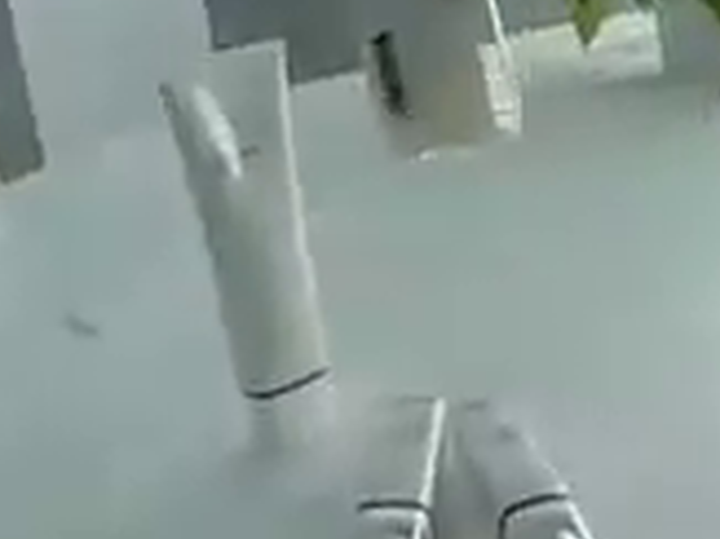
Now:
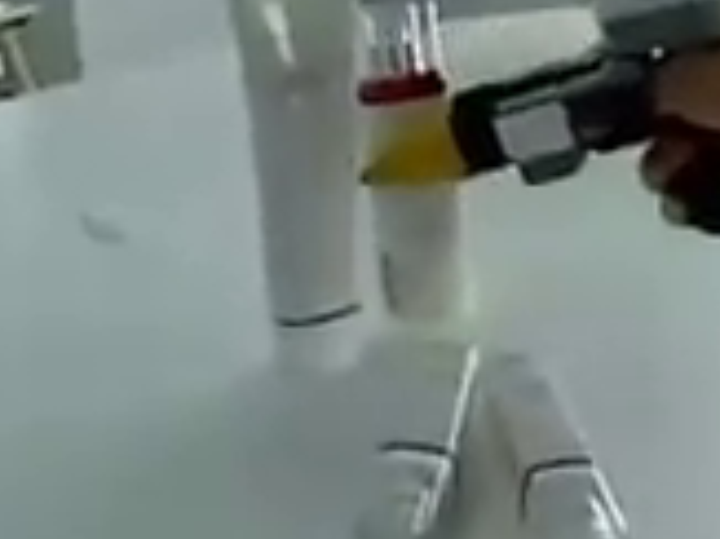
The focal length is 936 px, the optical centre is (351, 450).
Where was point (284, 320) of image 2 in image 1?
[255, 392]
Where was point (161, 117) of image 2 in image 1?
[121, 198]
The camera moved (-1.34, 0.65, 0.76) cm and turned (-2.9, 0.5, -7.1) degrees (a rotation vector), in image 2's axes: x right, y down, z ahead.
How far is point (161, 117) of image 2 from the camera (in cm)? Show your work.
Match in image 1: (121, 198)
Lens distortion: too large to triangulate
Depth ≈ 87.7 cm
